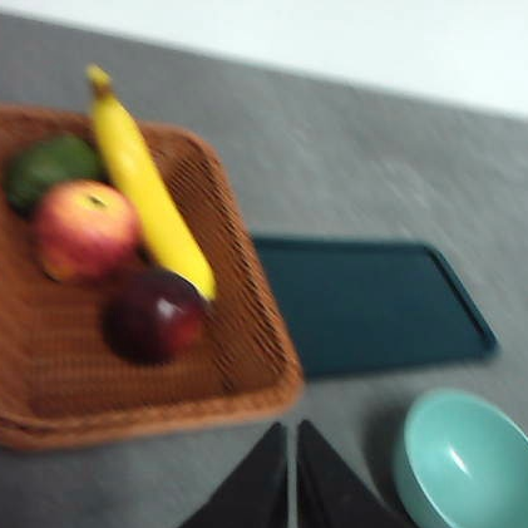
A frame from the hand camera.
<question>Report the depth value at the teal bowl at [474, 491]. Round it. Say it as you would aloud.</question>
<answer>Forty-six centimetres</answer>
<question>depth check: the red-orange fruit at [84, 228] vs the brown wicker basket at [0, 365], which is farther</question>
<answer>The red-orange fruit</answer>
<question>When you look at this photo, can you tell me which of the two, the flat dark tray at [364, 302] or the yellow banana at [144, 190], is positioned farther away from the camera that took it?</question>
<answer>The flat dark tray</answer>
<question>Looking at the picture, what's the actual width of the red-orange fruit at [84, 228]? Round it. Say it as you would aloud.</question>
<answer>Seven centimetres</answer>
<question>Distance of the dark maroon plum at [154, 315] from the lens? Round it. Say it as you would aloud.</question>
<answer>Thirty-six centimetres</answer>
